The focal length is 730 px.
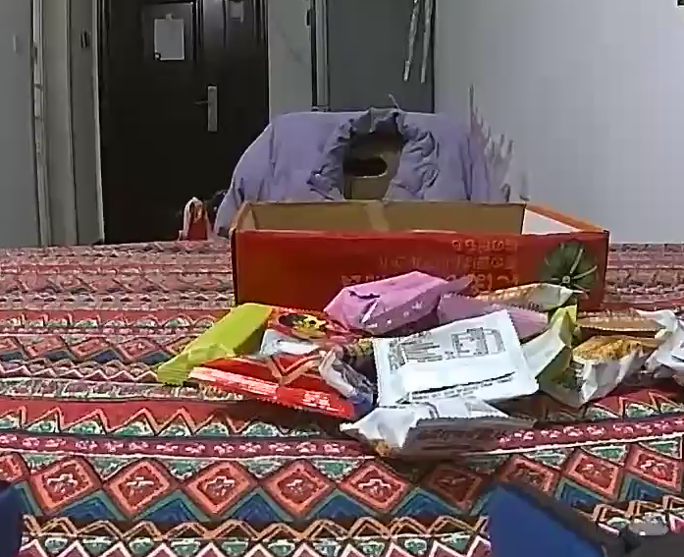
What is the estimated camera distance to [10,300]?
2.073ft

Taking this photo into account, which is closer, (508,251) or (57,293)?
(508,251)

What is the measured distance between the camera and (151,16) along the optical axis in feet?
15.534

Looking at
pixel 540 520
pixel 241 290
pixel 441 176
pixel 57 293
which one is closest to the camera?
pixel 540 520

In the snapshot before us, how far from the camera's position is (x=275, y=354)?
387mm

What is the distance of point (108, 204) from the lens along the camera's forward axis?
4.965 meters

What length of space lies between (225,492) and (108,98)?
495.5 cm

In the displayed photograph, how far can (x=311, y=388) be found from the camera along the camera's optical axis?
0.376m

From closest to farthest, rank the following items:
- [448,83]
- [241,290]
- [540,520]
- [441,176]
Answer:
[540,520] < [241,290] < [441,176] < [448,83]

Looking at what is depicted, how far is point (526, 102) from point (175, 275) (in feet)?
5.618

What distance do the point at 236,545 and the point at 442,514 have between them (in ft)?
0.284

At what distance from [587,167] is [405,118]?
559mm

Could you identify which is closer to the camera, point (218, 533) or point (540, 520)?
point (540, 520)

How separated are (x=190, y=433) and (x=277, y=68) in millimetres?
4791

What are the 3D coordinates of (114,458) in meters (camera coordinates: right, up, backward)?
(-0.108, -0.086, -0.331)

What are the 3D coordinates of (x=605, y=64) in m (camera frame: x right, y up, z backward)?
(0.639, 0.512, -1.634)

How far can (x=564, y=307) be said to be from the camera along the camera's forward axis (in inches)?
19.64

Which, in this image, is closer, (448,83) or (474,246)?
(474,246)

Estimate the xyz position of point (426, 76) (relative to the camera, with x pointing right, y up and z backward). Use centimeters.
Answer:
(40.4, 93.7, -331.4)

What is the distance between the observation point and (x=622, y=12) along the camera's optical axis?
150.9 cm

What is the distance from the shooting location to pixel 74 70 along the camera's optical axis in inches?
169.20

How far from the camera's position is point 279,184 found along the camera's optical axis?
154.5 cm

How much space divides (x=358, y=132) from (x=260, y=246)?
39.17 inches
